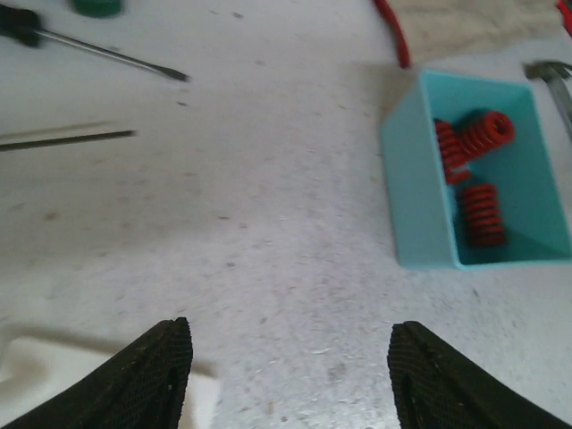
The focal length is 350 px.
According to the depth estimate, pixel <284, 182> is 277 mm from the camera.
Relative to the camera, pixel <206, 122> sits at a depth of 270 mm.
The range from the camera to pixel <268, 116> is 287 mm.
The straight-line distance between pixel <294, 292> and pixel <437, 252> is 104 mm.
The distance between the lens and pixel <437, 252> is 238 mm.
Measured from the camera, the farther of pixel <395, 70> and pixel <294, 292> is pixel <395, 70>.
